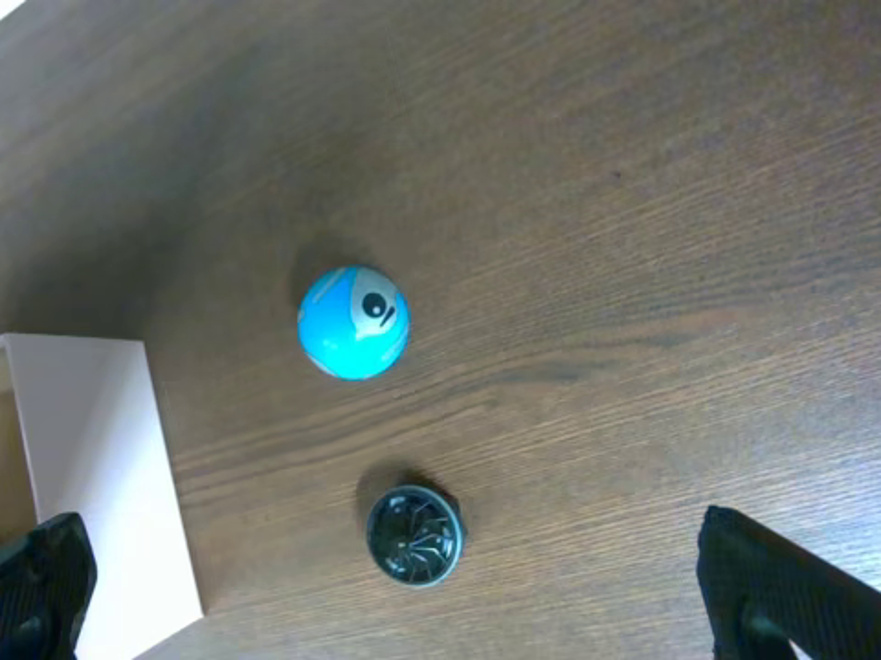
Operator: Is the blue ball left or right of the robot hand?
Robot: left
